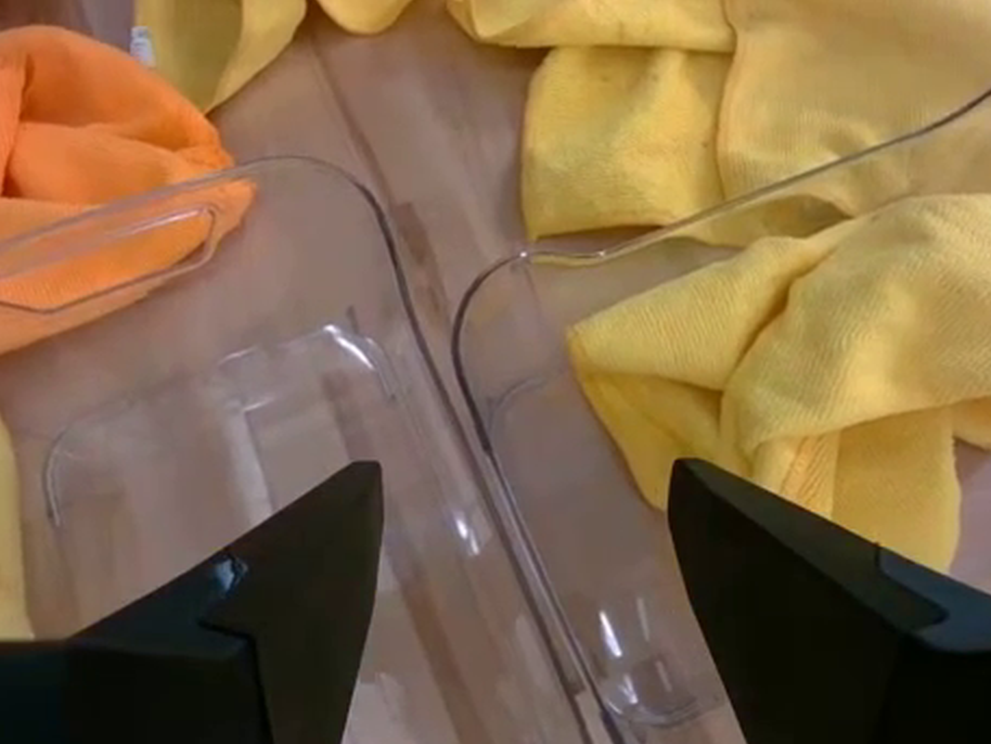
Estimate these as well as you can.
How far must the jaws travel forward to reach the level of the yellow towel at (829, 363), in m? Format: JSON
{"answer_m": 0.126}
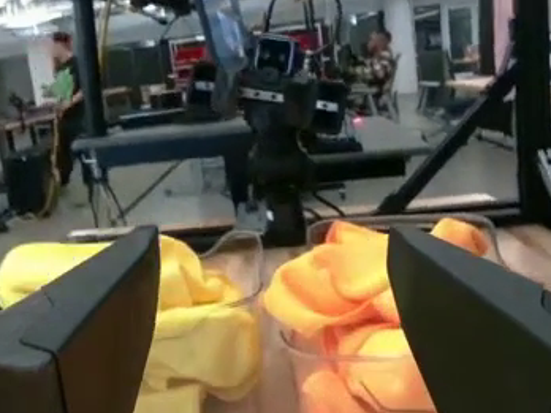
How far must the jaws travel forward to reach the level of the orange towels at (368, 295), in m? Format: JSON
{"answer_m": 0.214}
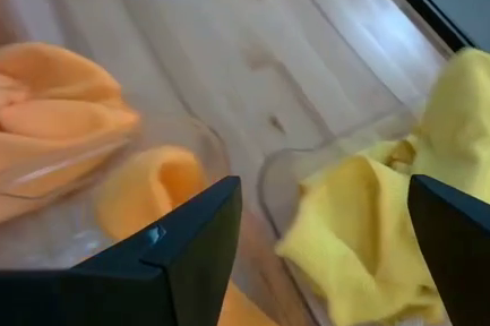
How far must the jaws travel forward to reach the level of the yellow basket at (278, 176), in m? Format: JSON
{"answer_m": 0.215}
